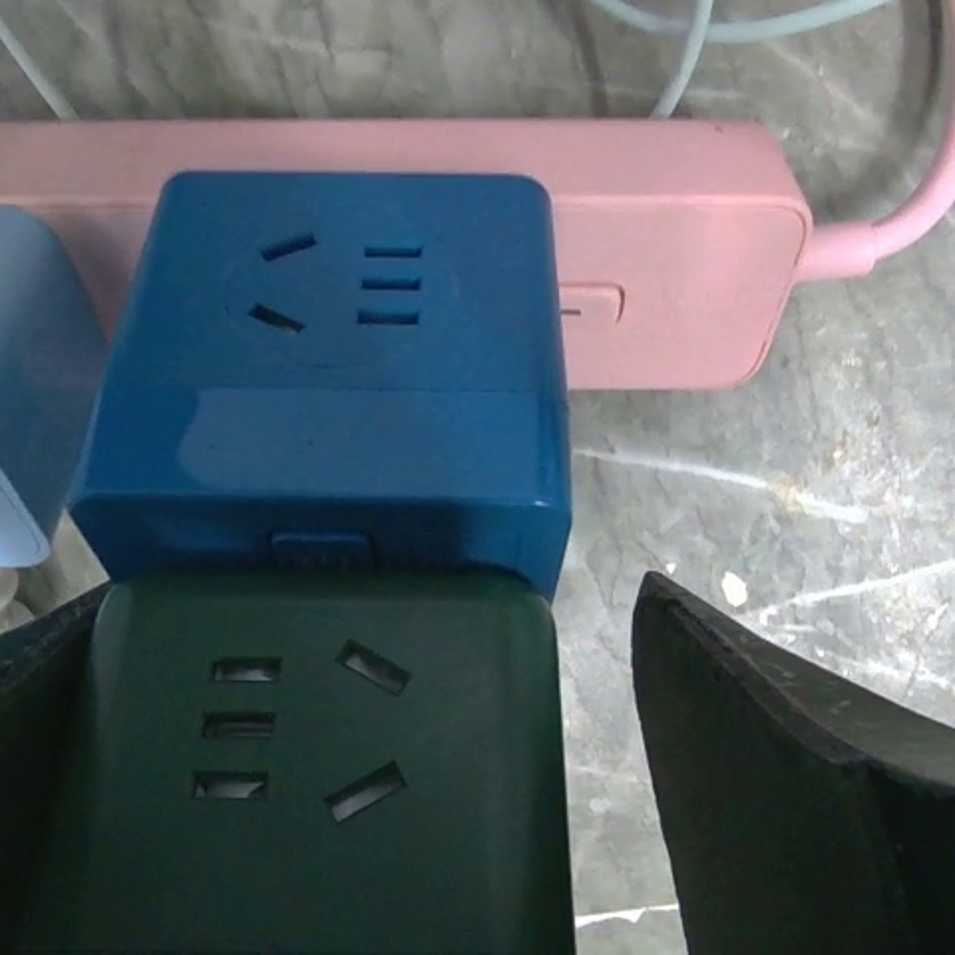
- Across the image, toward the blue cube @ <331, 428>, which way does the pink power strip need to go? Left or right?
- left
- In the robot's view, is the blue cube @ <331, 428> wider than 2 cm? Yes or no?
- yes
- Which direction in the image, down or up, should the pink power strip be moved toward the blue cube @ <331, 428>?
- down
